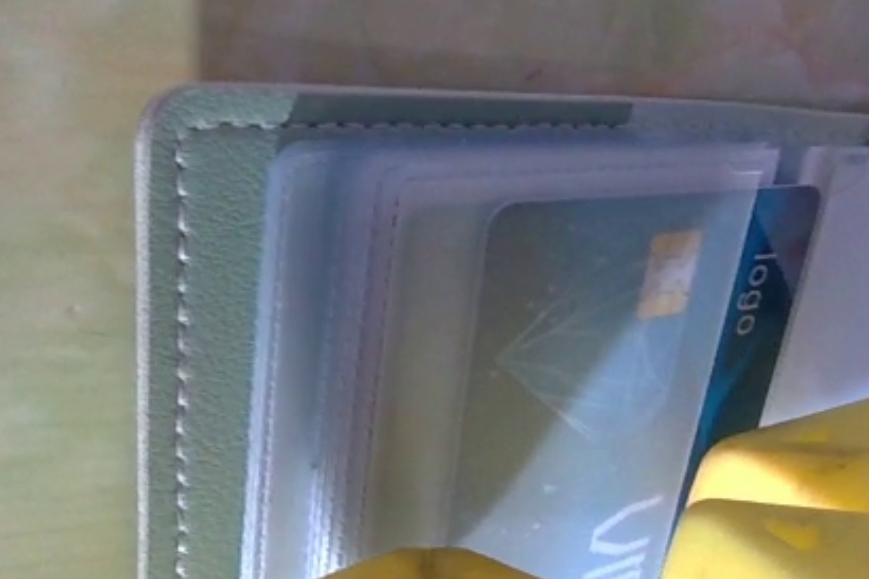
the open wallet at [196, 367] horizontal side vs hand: left
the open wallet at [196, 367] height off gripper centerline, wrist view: 24 millimeters up
